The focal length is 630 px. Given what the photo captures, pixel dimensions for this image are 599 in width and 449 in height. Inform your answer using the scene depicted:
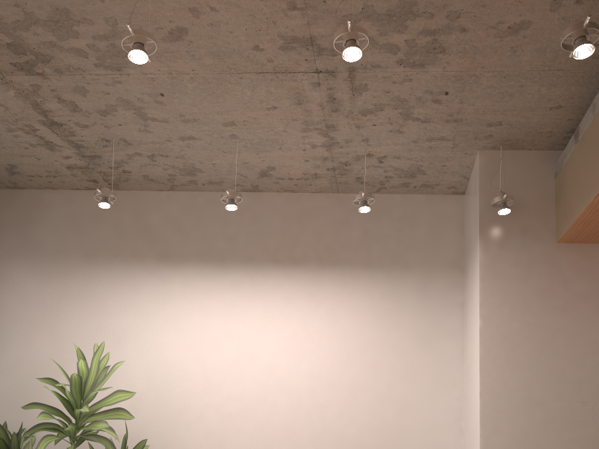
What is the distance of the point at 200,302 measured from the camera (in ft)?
15.4

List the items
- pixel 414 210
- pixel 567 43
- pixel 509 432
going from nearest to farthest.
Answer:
1. pixel 567 43
2. pixel 509 432
3. pixel 414 210

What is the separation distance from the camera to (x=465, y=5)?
2.84m

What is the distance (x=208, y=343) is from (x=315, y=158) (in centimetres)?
153

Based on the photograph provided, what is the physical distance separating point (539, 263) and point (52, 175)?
354 centimetres

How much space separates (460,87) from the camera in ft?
11.2

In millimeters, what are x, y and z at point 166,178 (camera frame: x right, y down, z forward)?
(-985, -332, 4811)

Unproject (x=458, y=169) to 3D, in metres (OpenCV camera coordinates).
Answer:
(1.08, -0.37, 4.32)

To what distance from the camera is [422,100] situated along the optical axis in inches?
140

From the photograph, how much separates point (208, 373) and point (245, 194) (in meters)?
1.39

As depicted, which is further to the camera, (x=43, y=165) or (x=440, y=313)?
(x=43, y=165)

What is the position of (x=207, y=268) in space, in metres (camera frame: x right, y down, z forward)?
(-0.69, 0.33, 4.77)

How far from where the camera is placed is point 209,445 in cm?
430

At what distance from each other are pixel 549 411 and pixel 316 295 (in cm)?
181

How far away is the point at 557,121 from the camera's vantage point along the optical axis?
366 centimetres

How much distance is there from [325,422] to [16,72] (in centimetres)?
284

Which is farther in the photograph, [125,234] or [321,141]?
[125,234]

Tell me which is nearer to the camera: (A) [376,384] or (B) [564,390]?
(B) [564,390]

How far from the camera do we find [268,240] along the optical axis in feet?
15.7

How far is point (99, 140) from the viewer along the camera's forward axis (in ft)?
14.1

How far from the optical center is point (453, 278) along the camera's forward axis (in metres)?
4.50

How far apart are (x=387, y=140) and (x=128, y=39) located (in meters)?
1.63

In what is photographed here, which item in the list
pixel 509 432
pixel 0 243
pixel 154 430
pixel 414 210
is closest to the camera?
pixel 509 432
